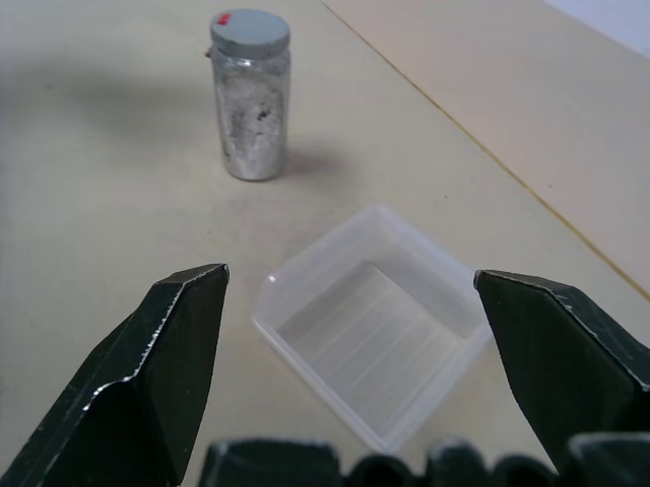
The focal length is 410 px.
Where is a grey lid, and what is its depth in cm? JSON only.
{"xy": [245, 32], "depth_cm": 24.3}
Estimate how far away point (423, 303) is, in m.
0.260
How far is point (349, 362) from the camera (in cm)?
22.7
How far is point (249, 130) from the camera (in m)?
0.273
